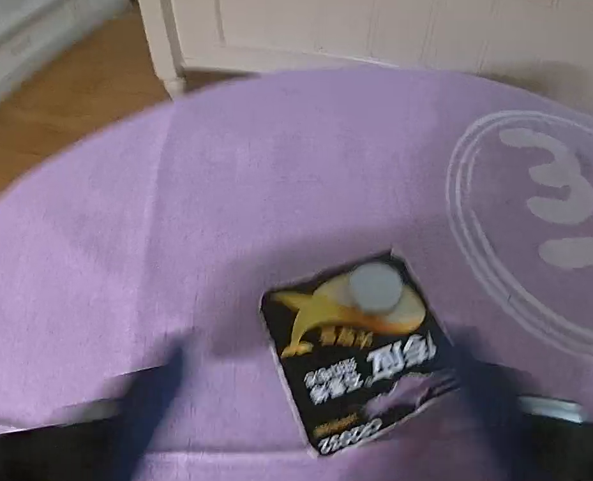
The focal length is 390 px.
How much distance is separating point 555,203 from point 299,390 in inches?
5.66

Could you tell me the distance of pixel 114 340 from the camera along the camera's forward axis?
127 mm

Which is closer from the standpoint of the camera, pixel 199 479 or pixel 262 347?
pixel 199 479

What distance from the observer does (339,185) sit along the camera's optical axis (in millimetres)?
166

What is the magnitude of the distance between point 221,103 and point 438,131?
0.115m

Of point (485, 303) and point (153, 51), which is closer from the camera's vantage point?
point (485, 303)

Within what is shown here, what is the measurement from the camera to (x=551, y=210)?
6.14 inches

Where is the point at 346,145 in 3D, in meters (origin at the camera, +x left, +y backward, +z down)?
(-0.023, -0.180, -0.045)

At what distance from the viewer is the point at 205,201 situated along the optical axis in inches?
6.37

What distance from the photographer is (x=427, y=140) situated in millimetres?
183

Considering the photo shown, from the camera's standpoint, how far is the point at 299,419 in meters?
0.112

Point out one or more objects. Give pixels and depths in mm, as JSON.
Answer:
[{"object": "round counter", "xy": [136, 252], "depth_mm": 148}, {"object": "small pale round disc", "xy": [376, 291], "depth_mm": 137}]

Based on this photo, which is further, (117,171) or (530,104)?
(530,104)

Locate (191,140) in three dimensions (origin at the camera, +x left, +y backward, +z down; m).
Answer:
(0.051, -0.183, -0.049)

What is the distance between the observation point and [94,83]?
135.8 centimetres

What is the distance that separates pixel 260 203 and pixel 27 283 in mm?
108

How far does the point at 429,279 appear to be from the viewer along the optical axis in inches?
5.50

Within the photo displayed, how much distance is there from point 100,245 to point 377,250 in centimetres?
11.2
